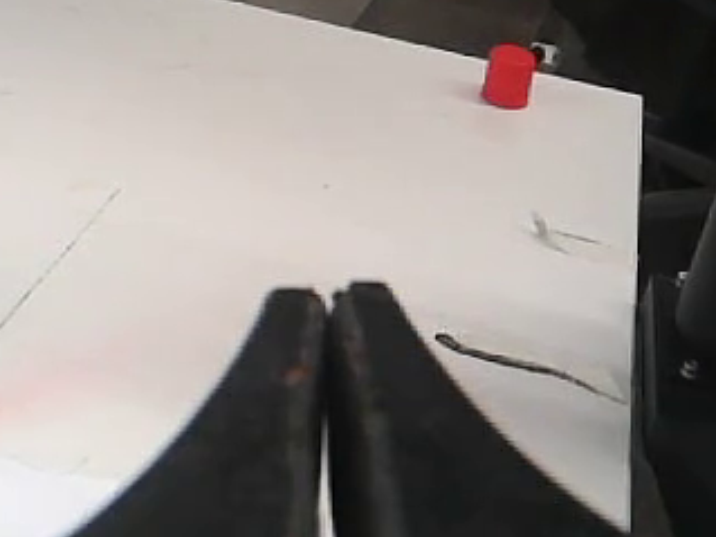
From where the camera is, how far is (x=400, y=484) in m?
0.080

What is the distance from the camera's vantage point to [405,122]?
0.729m

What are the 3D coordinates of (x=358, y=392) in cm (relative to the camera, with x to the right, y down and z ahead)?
(0.0, 1.0, 9.6)

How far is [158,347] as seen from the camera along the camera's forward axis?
52.2 cm

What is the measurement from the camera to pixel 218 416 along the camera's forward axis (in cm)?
8.9

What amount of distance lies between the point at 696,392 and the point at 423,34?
228.0cm

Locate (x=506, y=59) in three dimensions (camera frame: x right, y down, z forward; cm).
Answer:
(10.3, -14.4, 75.6)

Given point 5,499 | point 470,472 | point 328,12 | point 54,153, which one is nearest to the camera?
point 470,472

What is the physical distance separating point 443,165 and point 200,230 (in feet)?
0.562

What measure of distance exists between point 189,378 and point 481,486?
43.9 centimetres

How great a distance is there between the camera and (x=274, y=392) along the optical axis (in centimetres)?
9.4

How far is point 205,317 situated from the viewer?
21.41 inches

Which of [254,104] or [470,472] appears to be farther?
[254,104]

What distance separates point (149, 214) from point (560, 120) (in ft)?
1.013

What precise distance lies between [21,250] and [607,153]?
0.383 meters

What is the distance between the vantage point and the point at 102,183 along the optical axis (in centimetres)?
62.1

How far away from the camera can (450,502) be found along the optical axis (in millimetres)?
77

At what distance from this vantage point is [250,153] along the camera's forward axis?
0.670 metres

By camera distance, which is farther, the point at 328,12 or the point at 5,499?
the point at 328,12

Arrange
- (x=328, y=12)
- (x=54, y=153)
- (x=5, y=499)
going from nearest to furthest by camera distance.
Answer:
(x=5, y=499)
(x=54, y=153)
(x=328, y=12)

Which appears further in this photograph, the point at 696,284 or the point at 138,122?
the point at 138,122

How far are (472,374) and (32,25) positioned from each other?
429 millimetres

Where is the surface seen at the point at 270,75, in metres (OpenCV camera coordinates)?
(-0.061, -0.134, 0.758)
